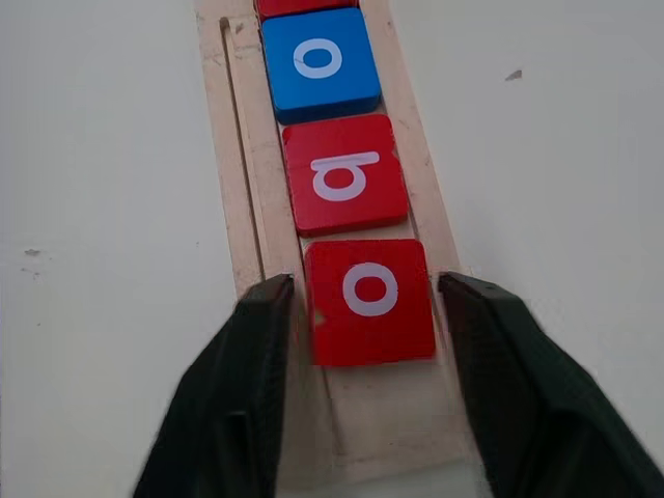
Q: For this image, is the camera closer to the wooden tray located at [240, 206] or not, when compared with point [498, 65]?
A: Yes
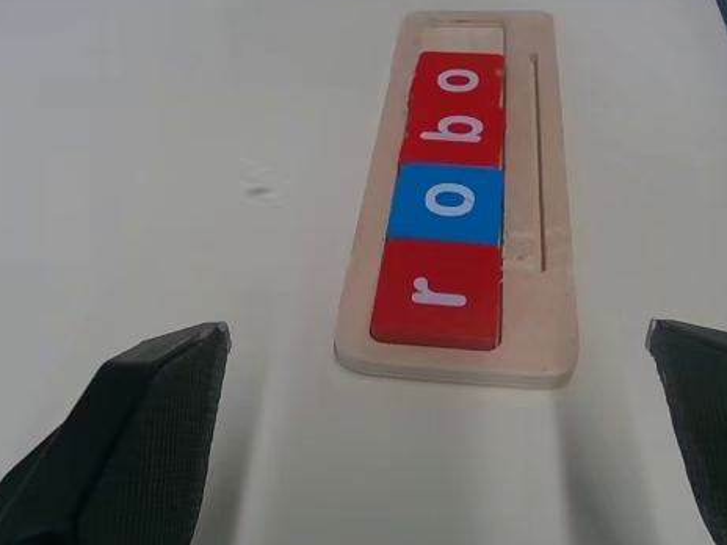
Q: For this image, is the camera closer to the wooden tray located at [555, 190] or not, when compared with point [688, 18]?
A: Yes
